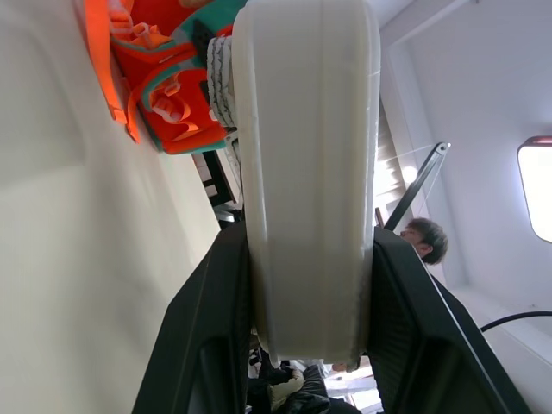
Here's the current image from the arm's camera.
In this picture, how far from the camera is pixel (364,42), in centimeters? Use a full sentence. Pixel (364,42) appears at a camera distance of 6.6cm.
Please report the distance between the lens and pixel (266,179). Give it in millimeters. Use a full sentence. The camera is separated from pixel (266,179) by 69mm.
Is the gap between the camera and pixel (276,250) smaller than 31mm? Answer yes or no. no
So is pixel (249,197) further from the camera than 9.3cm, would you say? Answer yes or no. no
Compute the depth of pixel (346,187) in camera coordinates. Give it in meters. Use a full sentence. Pixel (346,187) has a depth from the camera of 0.068m.
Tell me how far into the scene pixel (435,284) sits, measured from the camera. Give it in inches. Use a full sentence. In this image, the depth of pixel (435,284) is roughly 2.5in.
